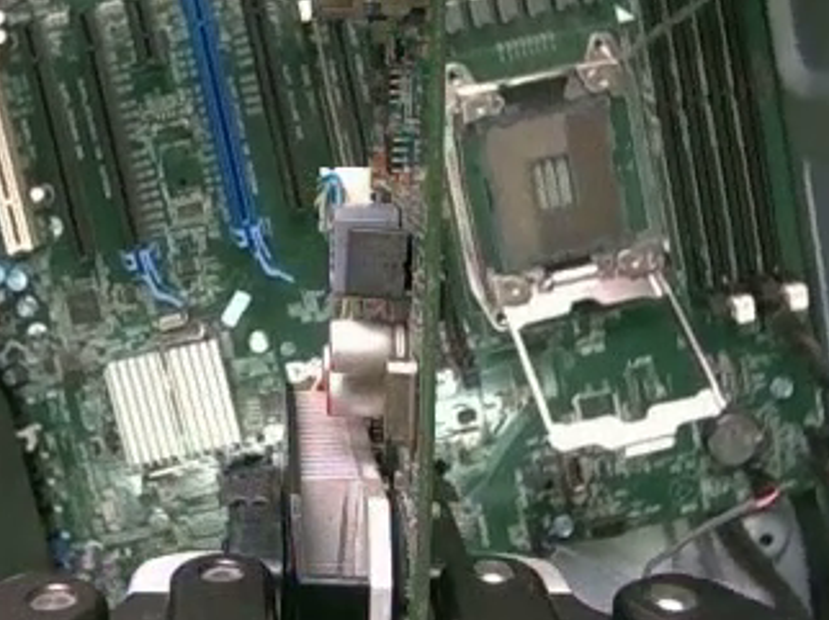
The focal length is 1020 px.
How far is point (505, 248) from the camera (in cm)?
38.2
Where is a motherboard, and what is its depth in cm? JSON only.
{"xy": [158, 142], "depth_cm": 37.6}
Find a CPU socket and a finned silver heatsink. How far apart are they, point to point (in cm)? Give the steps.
CPU socket: pixel (557, 237), depth: about 38.2 cm
Finned silver heatsink: pixel (168, 394), depth: about 38.0 cm
Gap across the image: about 15.8 cm
Depth gap = 38.2 - 38.0 = 0.2 cm
Straight-line distance = sqrt(gap across the image^2 + depth gap^2) = sqrt(15.8^2 + 0.2^2) = 15.8 cm
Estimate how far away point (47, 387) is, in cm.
38.4
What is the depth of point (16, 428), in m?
0.385
